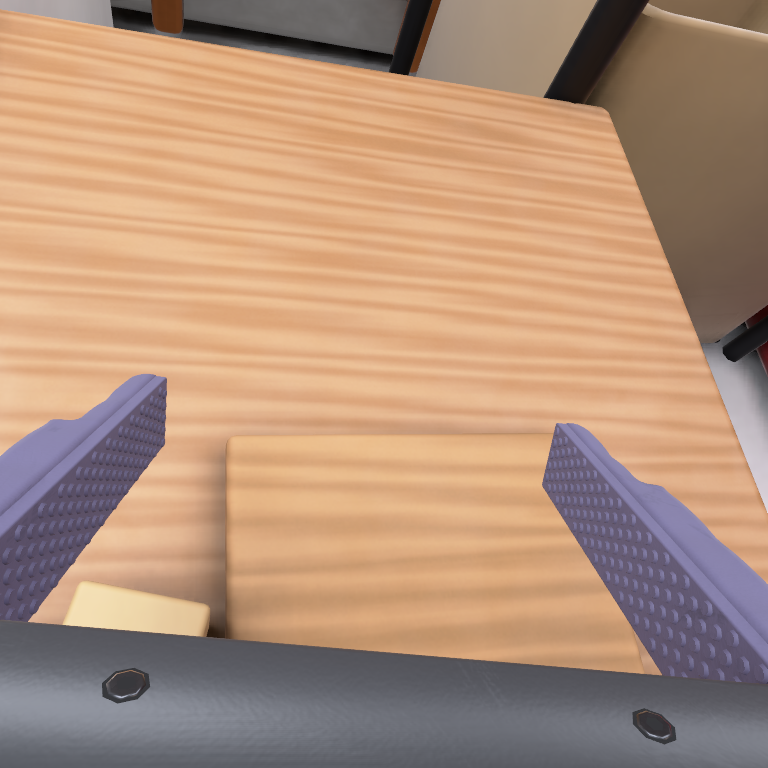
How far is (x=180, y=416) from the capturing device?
1.052 ft

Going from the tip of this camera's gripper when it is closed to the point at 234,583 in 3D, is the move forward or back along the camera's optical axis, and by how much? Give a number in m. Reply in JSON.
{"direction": "forward", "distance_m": 0.064}

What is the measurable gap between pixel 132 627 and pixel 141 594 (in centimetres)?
1.2

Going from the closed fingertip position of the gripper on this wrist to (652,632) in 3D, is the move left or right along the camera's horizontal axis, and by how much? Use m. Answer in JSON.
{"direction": "right", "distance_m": 0.066}

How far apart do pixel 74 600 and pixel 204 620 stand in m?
0.05

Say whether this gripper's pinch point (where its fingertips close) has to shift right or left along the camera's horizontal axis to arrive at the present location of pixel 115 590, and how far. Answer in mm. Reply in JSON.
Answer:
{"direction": "left", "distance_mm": 93}

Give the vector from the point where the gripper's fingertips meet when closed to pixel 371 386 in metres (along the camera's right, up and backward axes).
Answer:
(0.000, 0.015, -0.151)

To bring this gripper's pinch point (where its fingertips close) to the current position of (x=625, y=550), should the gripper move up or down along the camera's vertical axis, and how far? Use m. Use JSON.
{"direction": "down", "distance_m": 0.024}

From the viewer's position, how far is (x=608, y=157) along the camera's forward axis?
52.1 cm

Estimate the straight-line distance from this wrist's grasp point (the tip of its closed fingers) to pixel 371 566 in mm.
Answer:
108

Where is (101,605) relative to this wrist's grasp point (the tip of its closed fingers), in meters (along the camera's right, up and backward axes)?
(-0.097, -0.065, -0.020)

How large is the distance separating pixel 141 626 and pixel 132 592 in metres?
0.01

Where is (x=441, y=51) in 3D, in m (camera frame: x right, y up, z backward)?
(0.084, 0.489, -0.906)

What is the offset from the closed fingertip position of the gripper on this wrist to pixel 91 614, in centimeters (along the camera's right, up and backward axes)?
(-9.9, -6.8, -1.8)

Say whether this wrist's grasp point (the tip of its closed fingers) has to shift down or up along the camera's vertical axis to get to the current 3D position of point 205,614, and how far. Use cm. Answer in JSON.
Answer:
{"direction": "down", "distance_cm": 7.1}

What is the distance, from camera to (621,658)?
0.30 metres

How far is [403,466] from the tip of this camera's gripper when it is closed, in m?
0.12

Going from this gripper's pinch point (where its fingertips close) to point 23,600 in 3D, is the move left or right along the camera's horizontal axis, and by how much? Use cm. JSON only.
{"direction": "left", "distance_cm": 6.1}

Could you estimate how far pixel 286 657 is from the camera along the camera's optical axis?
7.2 cm

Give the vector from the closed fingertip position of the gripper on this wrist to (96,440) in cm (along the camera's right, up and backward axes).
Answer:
(-6.1, 0.3, 6.1)
